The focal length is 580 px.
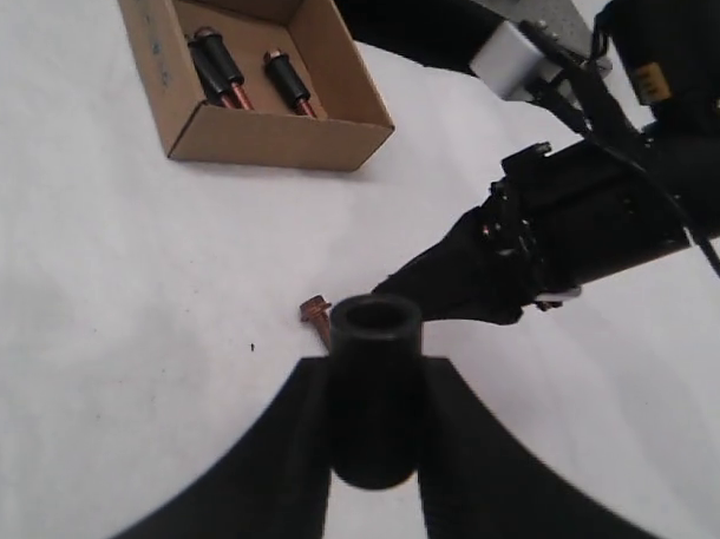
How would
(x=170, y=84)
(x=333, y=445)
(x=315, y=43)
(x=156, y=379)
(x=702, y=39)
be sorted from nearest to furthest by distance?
(x=333, y=445) < (x=702, y=39) < (x=156, y=379) < (x=170, y=84) < (x=315, y=43)

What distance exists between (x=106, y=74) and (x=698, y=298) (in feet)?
2.23

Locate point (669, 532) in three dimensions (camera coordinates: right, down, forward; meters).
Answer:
(0.226, 0.192, 0.435)

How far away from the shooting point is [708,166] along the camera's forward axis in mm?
221

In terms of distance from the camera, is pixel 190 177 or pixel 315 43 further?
pixel 315 43

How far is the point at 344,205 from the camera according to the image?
0.41m

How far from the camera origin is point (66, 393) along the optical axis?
0.807 ft

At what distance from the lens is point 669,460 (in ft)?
1.59

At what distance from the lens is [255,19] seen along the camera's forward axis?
455 millimetres

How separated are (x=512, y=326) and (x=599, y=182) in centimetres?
23.1

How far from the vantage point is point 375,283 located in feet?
1.27

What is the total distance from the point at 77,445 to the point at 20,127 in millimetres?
160

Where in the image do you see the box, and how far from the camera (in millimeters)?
[279, 138], 360 millimeters

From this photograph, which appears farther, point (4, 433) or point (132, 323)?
point (132, 323)

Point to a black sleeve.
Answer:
(375, 385)

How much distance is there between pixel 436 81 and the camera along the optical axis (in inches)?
23.38

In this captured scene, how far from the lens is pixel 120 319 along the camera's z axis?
0.900 ft

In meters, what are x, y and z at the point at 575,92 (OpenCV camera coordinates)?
(0.084, -0.069, 0.225)

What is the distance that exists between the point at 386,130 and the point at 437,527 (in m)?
0.33
